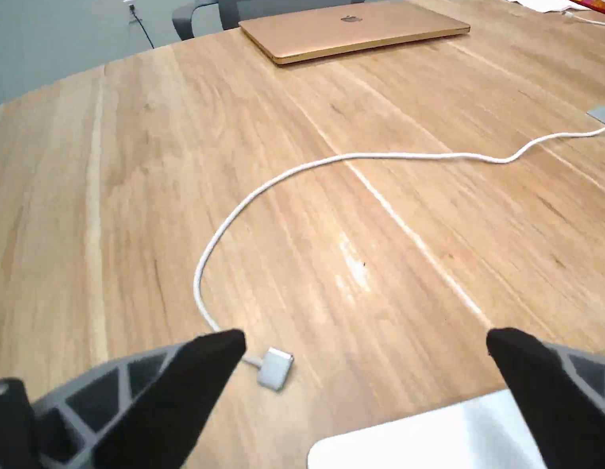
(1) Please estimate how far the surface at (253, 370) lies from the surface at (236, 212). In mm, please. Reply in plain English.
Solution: About 124 millimeters apart.
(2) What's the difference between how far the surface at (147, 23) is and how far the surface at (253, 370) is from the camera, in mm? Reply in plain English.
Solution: 1837 millimeters more distance.
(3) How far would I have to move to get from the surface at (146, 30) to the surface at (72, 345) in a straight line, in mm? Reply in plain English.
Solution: Close to 2282 millimeters.
